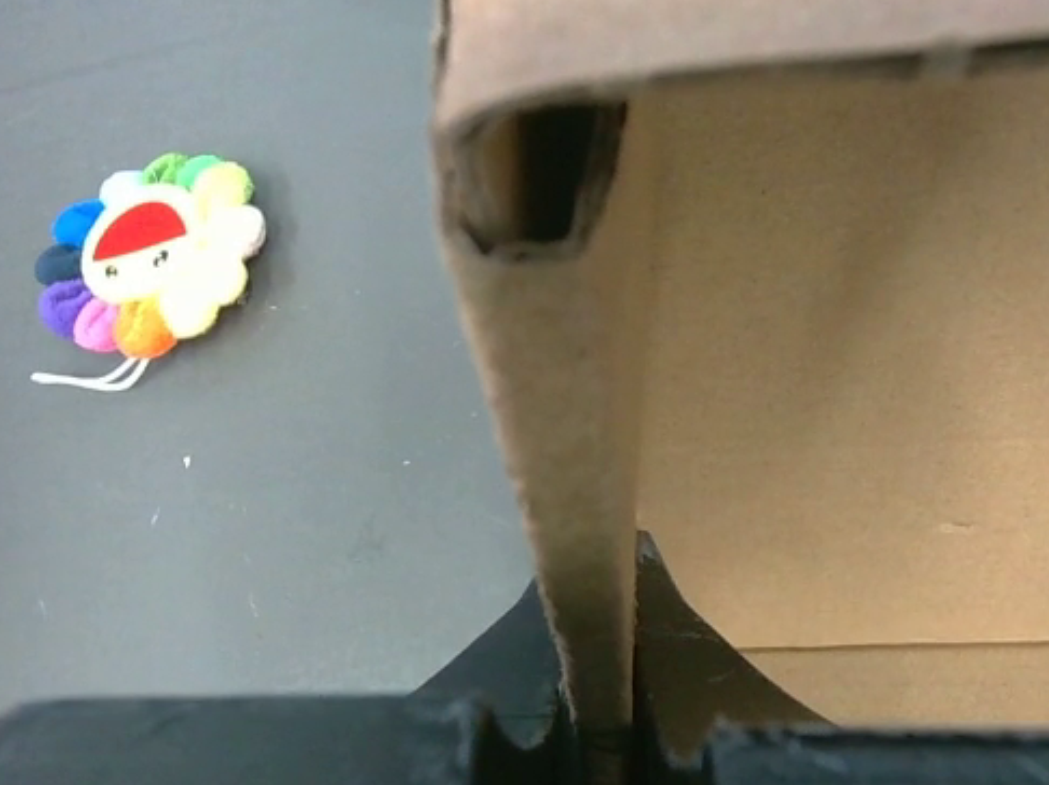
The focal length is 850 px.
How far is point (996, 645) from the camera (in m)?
0.207
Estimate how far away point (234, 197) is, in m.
0.247
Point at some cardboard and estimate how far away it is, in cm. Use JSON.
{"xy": [862, 244], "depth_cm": 13.2}
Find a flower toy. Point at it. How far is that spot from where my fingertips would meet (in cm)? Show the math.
Where the fingertips would meet: pixel (607, 554), depth ≈ 14.9 cm
Flower toy: pixel (143, 266), depth ≈ 23.9 cm
Forward = object depth - fingertip depth = 23.9 - 14.9 = 9.0 cm
Right of the fingertips ≈ -13.2 cm
Down from the fingertips ≈ -7.1 cm
Distance = √(forward² + right² + down²) = √(9.0² + (-13.2)² + (-7.1)²) = 17.5 cm
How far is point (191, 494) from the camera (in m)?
0.243
